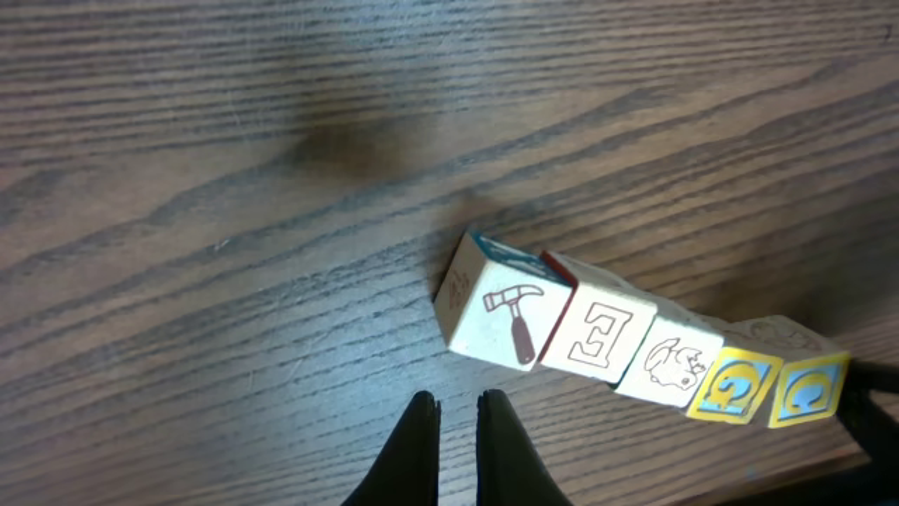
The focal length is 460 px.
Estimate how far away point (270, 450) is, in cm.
16.9
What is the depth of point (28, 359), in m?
0.142
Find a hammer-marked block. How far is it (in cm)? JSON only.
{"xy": [500, 300], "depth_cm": 13.1}
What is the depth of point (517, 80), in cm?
14.0
